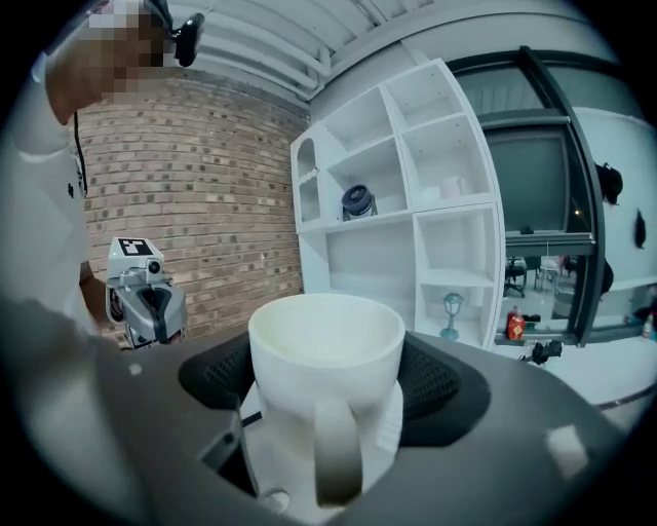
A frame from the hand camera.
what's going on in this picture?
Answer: a gripper is up close to a white mug, with a person holding another device on the left and shelves, a wall and a dark-framed window in the background.
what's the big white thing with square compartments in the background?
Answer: a shelving unit
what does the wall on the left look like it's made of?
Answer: it looks like it's made of brick.
What's the camera depth reading for pixel (386, 126), in centimeters? Digits only.
Answer: 73.9
